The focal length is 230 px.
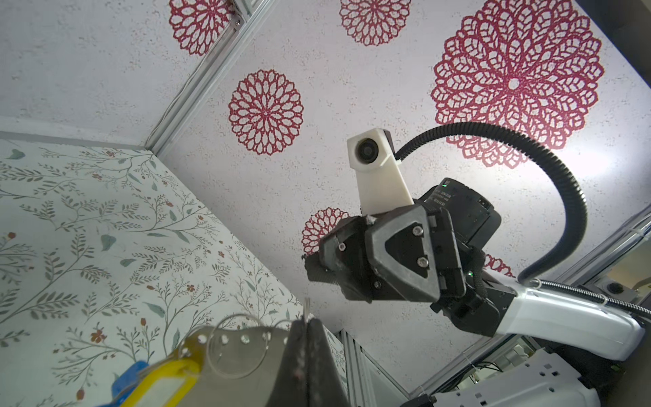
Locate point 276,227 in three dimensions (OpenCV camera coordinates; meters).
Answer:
(-0.086, 0.070, 0.668)

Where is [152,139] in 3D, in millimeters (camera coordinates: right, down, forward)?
(-422, -159, 627)

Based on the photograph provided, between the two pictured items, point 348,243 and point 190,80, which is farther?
point 190,80

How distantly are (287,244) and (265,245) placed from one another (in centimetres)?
6.6

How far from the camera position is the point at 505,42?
54.6cm

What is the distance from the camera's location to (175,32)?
476mm

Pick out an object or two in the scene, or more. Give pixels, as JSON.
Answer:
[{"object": "yellow key", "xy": [165, 381]}]

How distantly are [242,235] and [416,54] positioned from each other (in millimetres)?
652

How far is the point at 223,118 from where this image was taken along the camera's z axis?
2.094ft

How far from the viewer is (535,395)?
1.018ft

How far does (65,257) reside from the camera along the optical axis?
0.906ft

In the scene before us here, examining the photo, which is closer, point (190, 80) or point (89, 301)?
point (89, 301)

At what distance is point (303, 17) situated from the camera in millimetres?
583

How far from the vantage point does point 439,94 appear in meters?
0.578

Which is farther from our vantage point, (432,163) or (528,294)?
(432,163)

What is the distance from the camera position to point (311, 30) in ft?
1.921

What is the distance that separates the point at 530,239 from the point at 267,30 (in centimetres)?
86.5

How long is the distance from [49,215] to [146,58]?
340 mm
